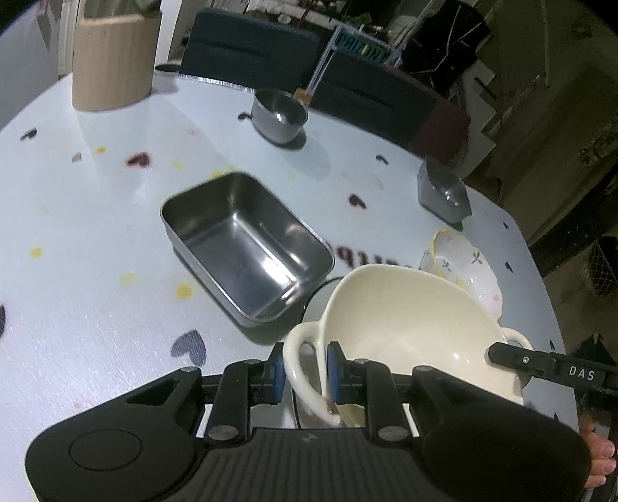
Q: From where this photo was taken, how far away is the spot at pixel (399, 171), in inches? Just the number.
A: 18.9
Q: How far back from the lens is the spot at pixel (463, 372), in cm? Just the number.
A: 20.8
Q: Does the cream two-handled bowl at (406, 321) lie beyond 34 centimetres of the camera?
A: No.
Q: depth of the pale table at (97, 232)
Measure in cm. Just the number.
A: 20.9
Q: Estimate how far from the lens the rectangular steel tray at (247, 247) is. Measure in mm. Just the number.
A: 265
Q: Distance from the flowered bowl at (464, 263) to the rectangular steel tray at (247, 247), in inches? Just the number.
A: 12.1
